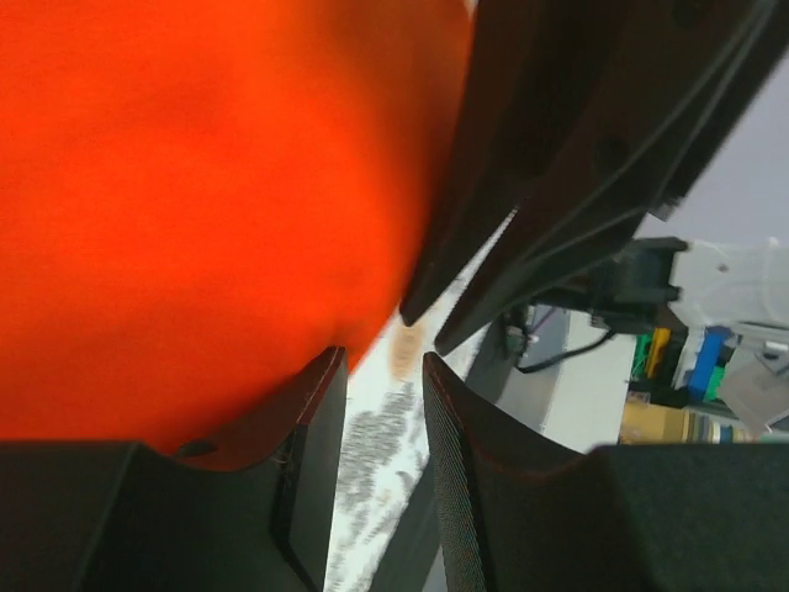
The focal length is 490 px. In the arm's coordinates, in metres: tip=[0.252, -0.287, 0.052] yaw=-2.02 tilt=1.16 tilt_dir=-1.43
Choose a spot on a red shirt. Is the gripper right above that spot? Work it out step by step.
Red shirt: pixel (185, 185)
Spot straight below the gripper: (287, 336)
Offset right in the picture ≈ -0.043 m
Offset up in the picture ≈ 0.055 m
Picture right, in the arm's axes = (cos(yaw), sin(yaw)) = (cos(-2.02), sin(-2.02)) = (-0.434, -0.901)
Picture up, in the arm's axes = (-sin(yaw), cos(yaw)) = (0.901, -0.434)
Move = offset right × picture right + offset up × picture up = -0.043 × (-0.434, -0.901) + 0.055 × (0.901, -0.434) = (0.068, 0.015) m
Target = tip + move = (0.252, -0.287) + (0.068, 0.015) = (0.320, -0.272) m
Distance to move = √(0.068² + 0.015²) = 0.070 m
Lined up (within 0.02 m)? 0.070 ≥ 0.02, so no
